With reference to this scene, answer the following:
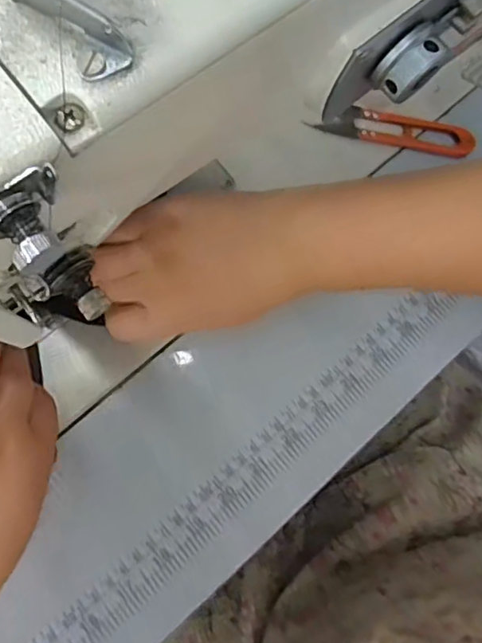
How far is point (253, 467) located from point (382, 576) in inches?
6.98

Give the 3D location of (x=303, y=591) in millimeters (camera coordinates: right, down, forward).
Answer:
(50, 215, 523)

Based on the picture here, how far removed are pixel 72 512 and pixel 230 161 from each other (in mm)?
241

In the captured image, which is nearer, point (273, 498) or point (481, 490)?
point (273, 498)

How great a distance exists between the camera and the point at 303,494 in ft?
1.23

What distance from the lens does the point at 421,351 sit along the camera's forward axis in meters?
0.39

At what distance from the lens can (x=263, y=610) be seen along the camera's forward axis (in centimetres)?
51.2

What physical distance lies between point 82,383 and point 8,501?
0.11 metres

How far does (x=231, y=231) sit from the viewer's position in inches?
11.97

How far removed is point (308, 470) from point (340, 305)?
10.4 centimetres

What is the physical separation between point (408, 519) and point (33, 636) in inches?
11.59

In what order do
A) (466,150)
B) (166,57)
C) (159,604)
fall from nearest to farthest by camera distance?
1. (166,57)
2. (159,604)
3. (466,150)

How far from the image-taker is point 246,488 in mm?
373

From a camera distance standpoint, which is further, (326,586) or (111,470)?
(326,586)

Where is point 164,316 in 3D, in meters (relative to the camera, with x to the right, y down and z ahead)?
(-0.042, -0.005, 0.320)

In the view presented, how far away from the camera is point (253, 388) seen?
0.38 metres

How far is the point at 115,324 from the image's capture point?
336 millimetres

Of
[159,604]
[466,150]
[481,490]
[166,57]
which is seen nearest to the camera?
[166,57]

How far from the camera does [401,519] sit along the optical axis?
1.668 ft

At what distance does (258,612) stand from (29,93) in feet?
1.51

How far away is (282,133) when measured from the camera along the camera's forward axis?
394 mm

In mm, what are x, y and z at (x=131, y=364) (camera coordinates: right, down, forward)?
(-70, 24, 376)

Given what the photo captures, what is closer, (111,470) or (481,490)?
(111,470)
